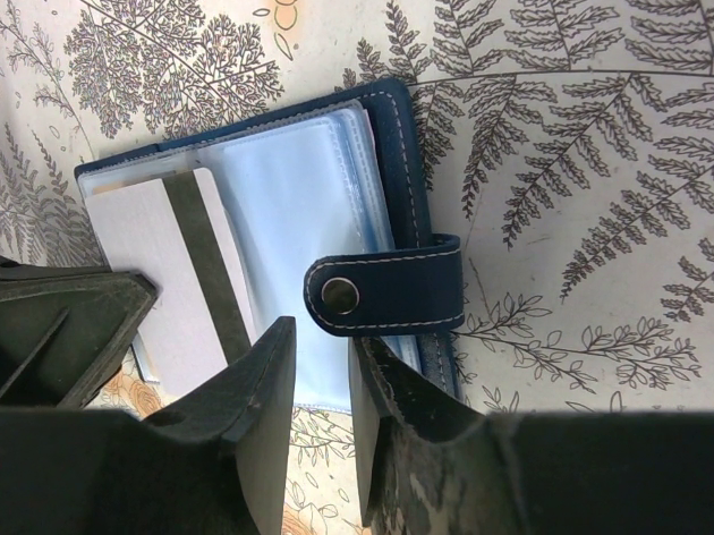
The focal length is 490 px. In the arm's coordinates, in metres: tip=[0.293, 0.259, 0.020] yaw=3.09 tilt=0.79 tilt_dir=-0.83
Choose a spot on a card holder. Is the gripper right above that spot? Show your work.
Card holder: pixel (424, 305)
Spot straight below the gripper: (349, 311)
Gap right in the image ≈ 0.034 m
Gap up in the image ≈ 0.018 m
Image right, in the arm's axes = (cos(yaw), sin(yaw)) = (cos(3.09), sin(3.09)) = (-0.999, 0.052)
Image up, in the arm's axes = (-sin(yaw), cos(yaw)) = (-0.052, -0.999)
Move = gap right × image right + gap up × image up = 0.034 × (-0.999, 0.052) + 0.018 × (-0.052, -0.999) = (-0.035, -0.016) m
Goal = tip + move = (0.293, 0.259) + (-0.035, -0.016) = (0.258, 0.243) m
Length of the move = √((-0.035)² + (-0.016)²) = 0.038 m
Lined up (within 0.02 m)? 0.038 ≥ 0.02, so no
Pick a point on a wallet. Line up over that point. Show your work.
Wallet: pixel (381, 291)
Spot straight below the gripper: (349, 311)
Gap right in the image ≈ 0.024 m
Gap up in the image ≈ 0.020 m
Image right, in the arm's axes = (cos(yaw), sin(yaw)) = (cos(3.09), sin(3.09)) = (-0.999, 0.052)
Image up, in the arm's axes = (-sin(yaw), cos(yaw)) = (-0.052, -0.999)
Move = gap right × image right + gap up × image up = 0.024 × (-0.999, 0.052) + 0.020 × (-0.052, -0.999) = (-0.025, -0.019) m
Goal = tip + move = (0.293, 0.259) + (-0.025, -0.019) = (0.268, 0.240) m
Length of the move = √((-0.025)² + (-0.019)²) = 0.031 m
Lined up already (within 0.02 m)? 0.031 ≥ 0.02, so no
